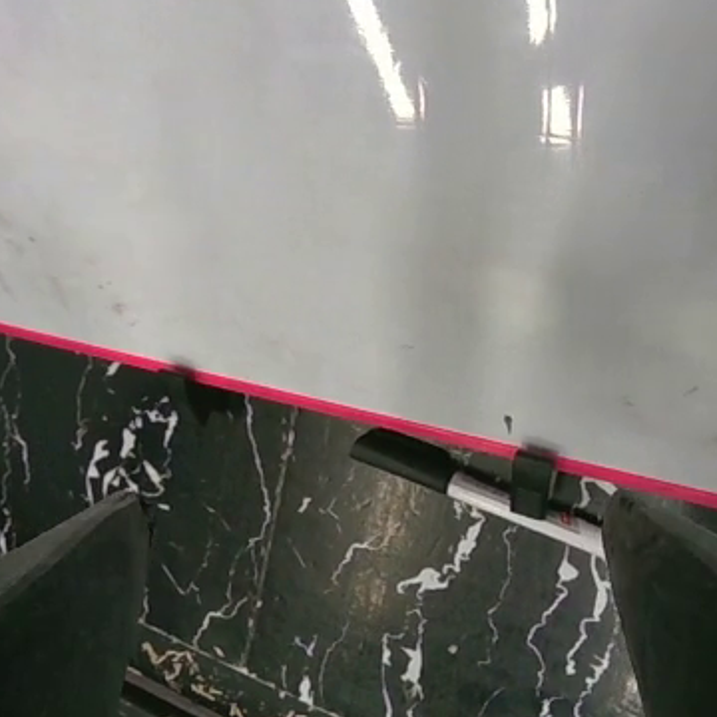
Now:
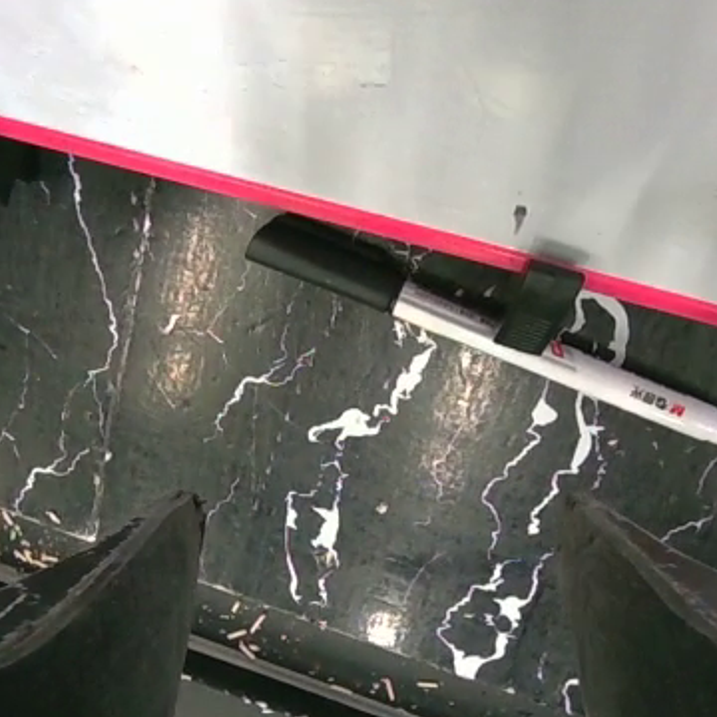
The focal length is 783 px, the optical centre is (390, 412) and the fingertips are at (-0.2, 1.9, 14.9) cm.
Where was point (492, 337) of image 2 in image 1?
[509, 507]
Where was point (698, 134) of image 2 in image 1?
[598, 366]
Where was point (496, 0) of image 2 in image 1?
[468, 292]
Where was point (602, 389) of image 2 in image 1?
[599, 548]
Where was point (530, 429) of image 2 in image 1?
[559, 584]
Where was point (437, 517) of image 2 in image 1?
[495, 657]
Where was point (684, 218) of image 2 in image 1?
[608, 418]
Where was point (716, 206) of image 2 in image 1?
[624, 410]
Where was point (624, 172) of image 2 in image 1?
[563, 391]
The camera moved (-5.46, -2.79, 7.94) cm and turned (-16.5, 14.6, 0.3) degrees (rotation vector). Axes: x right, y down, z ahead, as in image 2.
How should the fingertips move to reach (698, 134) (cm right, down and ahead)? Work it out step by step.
Same point in image 1: (598, 366)
Lens distortion: small
Corrected for the turn = (598, 366) rotated by (16.5, -14.6, -0.3) degrees = (398, 133)
Disparity in x = 398 - 698 = -300 px
Pixels from centre = 398 - 390 = 8 px
Depth = (focal length * move right - pixels from centre * move ahead) / disparity = (783 * (-5.46) - 8 * 7.94) / (-300) = (-4275.18 - 63.52) / (-300) = -4338.7 / (-300) = 14.5 cm
Right of the camera = (x - centre x) * depth / focal length = (698 - 390) * 14.5 / 783 = 5.7 cm
Down from the camera = (y - centre y) * depth / focal length = (134 - 412) * 14.5 / 783 = -5.1 cm
Offset = (right, down, depth) - fingertips = (5.7, -5.1, 14.5) - (-0.2, 1.9, 14.9) = (5.9, -7.0, -0.4) cm
If I closed now, would that point be between the fingertips? no
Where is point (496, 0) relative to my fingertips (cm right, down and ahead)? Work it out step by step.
Same point in image 1: (468, 292)
Lens distortion: small
Corrected for the turn = (468, 292) rotated by (16.5, -14.6, -0.3) degrees = (262, 40)
Disparity in x = 262 - 496 = -234 px
Pixels from centre = 262 - 390 = -128 px
Depth = (focal length * move right - pixels from centre * move ahead) / disparity = (783 * (-5.46) - (-128) * 7.94) / (-234) = (-4275.18 - (-1016.32)) / (-234) = -3258.86 / (-234) = 13.9 cm
Right of the camera = (x - centre x) * depth / focal length = (496 - 390) * 13.9 / 783 = 1.9 cm
Down from the camera = (y - centre y) * depth / focal length = (0 - 412) * 13.9 / 783 = -7.3 cm
Offset = (right, down, depth) - fingertips = (1.9, -7.3, 13.9) - (-0.2, 1.9, 14.9) = (2.1, -9.2, -1.0) cm
If I closed now, would that point be between the fingertips? no
